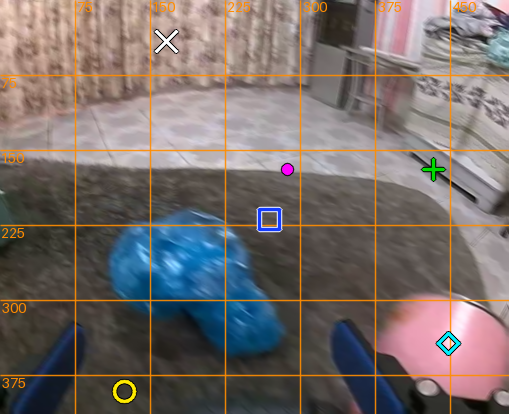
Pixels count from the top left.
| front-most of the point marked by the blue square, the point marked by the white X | The point marked by the blue square. |
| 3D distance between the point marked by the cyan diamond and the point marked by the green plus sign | 1.9 m. |
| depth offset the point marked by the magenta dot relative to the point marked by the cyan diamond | 1.3 m. |
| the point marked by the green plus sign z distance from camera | 1.7 m. |
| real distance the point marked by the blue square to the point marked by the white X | 2.2 m. |
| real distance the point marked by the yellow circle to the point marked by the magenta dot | 1.4 m. |
